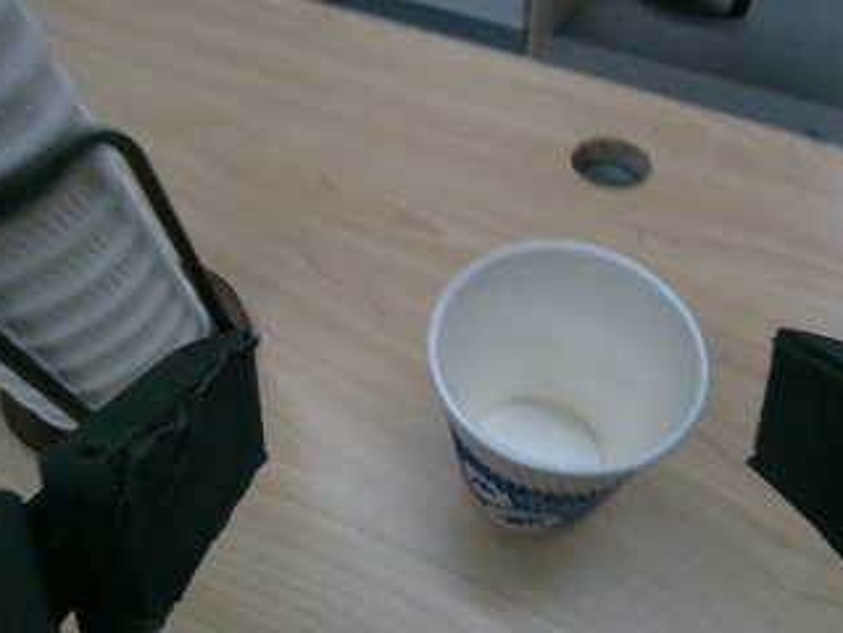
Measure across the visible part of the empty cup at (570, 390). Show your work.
Real size ≈ 7.7 cm
Endpoints: (474, 261), (633, 474)
Size in pixels = √((633 - 474)² + (474 - 261)²) = 266 px
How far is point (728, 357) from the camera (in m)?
0.267
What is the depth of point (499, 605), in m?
0.205
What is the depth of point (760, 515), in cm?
22.3
